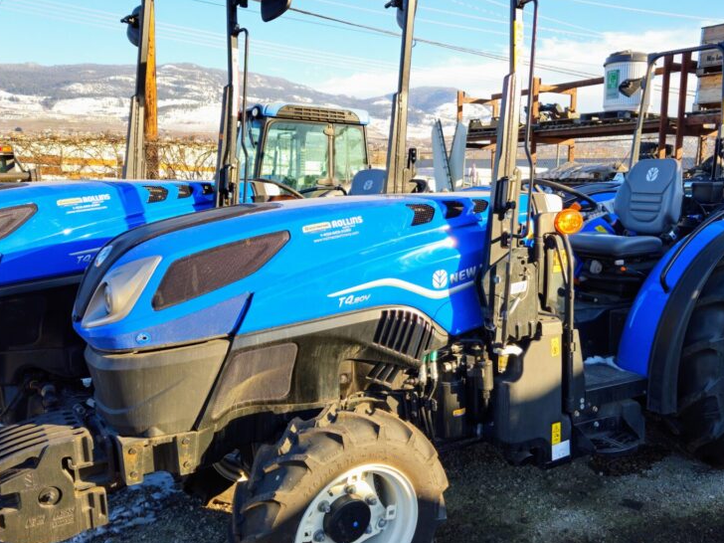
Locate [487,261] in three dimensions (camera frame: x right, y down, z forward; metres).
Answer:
(0.47, -0.04, 2.73)

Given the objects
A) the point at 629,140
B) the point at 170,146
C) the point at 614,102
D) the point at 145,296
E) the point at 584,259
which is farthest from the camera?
the point at 170,146

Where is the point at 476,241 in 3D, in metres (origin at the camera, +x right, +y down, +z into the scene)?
(0.45, -0.12, 2.87)

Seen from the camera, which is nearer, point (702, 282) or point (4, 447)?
point (4, 447)

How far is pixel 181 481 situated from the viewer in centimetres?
310

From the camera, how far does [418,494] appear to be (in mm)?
2504

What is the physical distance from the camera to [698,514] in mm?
3181

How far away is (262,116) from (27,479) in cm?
520

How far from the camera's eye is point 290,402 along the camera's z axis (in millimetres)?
2559

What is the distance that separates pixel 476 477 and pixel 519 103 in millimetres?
1872

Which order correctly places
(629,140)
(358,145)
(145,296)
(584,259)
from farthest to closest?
(629,140) > (358,145) > (584,259) > (145,296)

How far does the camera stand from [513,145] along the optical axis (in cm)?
265

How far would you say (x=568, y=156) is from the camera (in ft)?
48.9

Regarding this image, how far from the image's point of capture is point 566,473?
362 cm

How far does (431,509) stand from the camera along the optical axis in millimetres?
2525

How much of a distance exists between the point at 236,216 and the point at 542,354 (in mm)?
1268

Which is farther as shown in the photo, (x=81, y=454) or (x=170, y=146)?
(x=170, y=146)

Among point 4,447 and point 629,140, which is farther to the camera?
point 629,140

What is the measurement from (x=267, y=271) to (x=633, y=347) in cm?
179

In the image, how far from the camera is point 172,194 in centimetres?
432

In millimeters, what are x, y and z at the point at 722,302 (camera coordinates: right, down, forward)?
(1636, 143, 3267)

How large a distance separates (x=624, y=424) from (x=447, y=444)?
866 mm

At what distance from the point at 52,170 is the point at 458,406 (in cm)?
1947
